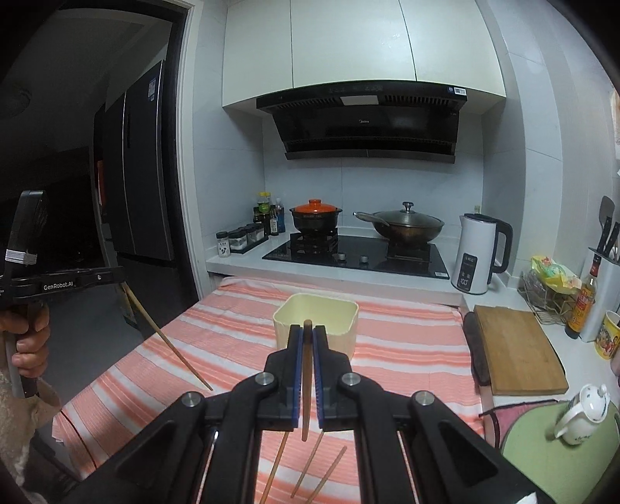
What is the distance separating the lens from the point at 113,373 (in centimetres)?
42.7

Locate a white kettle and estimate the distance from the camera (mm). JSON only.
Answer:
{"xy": [477, 260], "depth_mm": 595}

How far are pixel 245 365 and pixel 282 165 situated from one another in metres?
1.169

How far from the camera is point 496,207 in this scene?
31.18 inches

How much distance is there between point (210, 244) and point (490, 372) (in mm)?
1111

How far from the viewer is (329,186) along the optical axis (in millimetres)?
1280

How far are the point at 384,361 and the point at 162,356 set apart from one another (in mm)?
563

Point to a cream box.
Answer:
[316,314]

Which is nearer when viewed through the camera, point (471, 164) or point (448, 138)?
point (448, 138)

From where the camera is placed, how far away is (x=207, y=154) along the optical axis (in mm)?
918

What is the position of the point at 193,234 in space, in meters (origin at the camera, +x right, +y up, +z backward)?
(-0.481, 0.144, -0.927)

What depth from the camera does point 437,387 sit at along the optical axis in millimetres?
398

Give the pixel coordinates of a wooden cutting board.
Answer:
(515, 349)

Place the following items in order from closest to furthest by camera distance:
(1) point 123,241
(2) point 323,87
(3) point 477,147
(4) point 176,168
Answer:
(2) point 323,87
(4) point 176,168
(3) point 477,147
(1) point 123,241

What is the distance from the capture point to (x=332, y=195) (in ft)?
4.239

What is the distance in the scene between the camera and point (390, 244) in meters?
0.958

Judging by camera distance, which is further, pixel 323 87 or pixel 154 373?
pixel 323 87

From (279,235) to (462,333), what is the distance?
106.8 cm

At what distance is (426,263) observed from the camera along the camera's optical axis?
88.0 cm

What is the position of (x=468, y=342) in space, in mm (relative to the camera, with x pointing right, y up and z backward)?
(418, -190, -488)

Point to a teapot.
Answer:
[581, 411]
